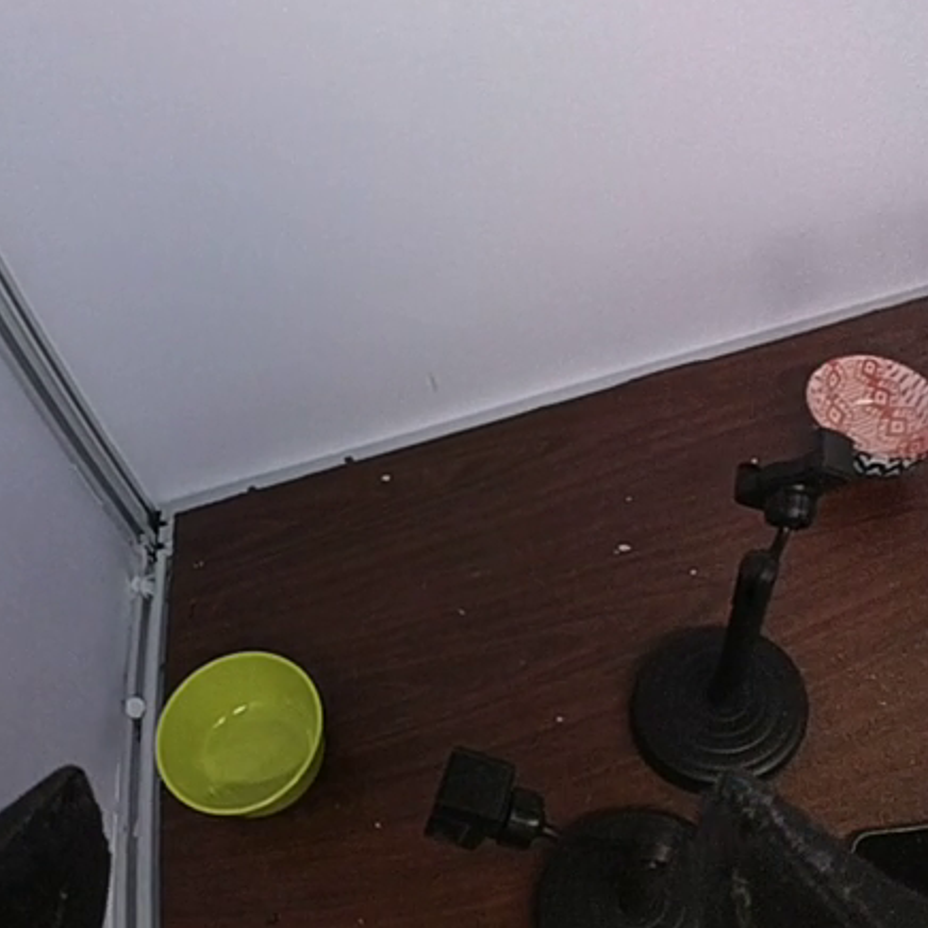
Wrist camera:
The lateral move that lines the hand up with the stand @ (718, 703) is 187 mm to the right.
The approach-axis offset between the TCP and the phone @ (920, 854) is 101 mm.
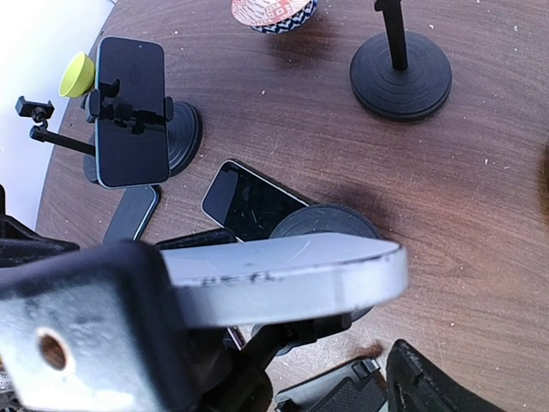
The lateral move that lines the hand up with the phone stand @ (401, 72) is 123 mm to the right.
The approach-axis offset between the TCP and the phone stand @ (401, 72) is 230 mm.
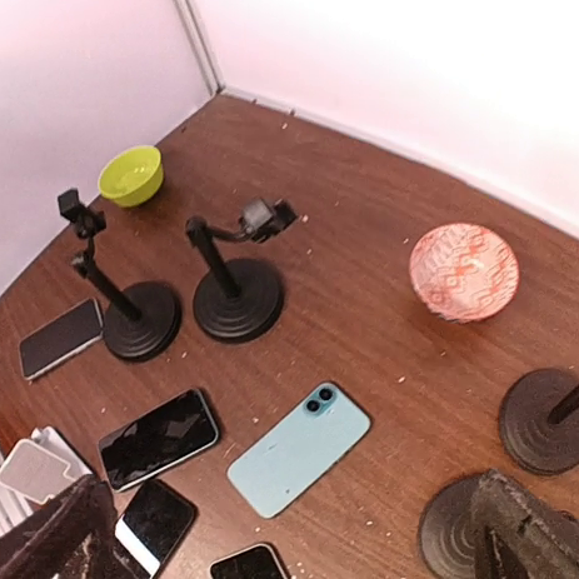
The lateral move that lines the hand up with the patterned bowl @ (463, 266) is 204 mm to the right.
The approach-axis offset between the TCP and the patterned bowl is 367 mm.
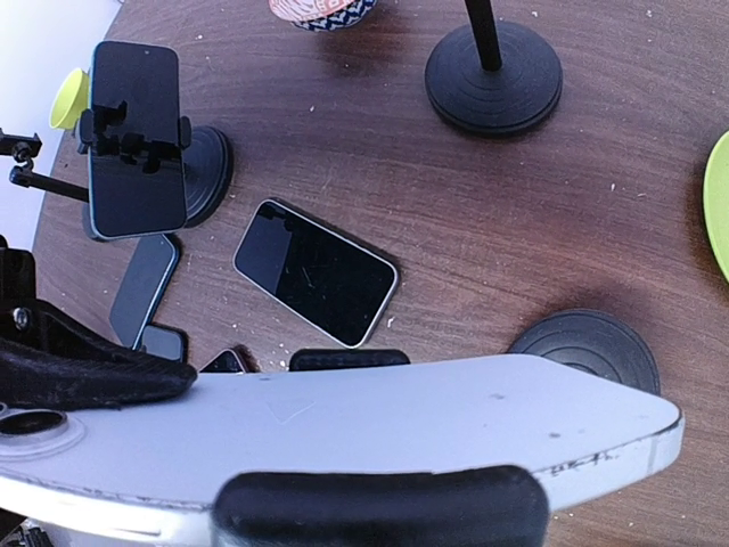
The lateral move that lines the hand up with the phone stand @ (492, 73) is 92 mm to the right.
The approach-axis offset between the TCP and the phone stand @ (492, 73) is 237 mm.
